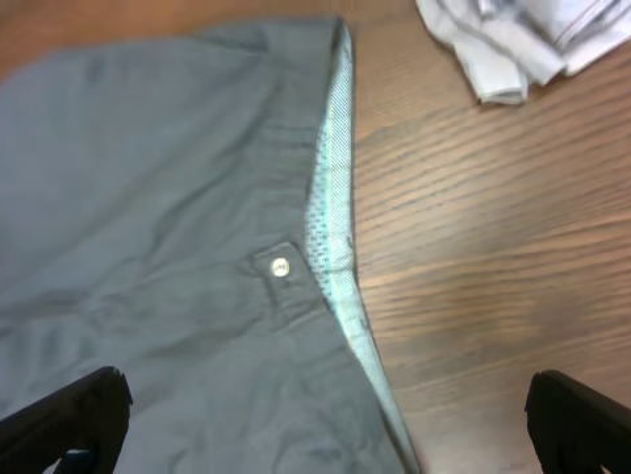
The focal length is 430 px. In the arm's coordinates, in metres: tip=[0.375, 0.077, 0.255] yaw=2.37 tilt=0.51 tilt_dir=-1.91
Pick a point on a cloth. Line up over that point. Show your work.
Cloth: at (113, 212)
Where the gripper would land: (401, 286)
Gap right in the picture ≈ -0.284 m
Gap up in the picture ≈ 0.064 m
Picture right, in the arm's axes = (cos(yaw), sin(yaw)) = (cos(2.37), sin(2.37)) = (-0.717, 0.697)
Picture up, in the arm's axes = (-sin(yaw), cos(yaw)) = (-0.697, -0.717)
Move = gap right × picture right + gap up × picture up = -0.284 × (-0.717, 0.697) + 0.064 × (-0.697, -0.717) = (0.159, -0.244) m
Goal = tip + move = (0.375, 0.077) + (0.159, -0.244) = (0.534, -0.167) m
Length of the move = √(0.159² + (-0.244)²) = 0.291 m
Lined up before moving (within 0.02 m)? 0.291 ≥ 0.02, so no
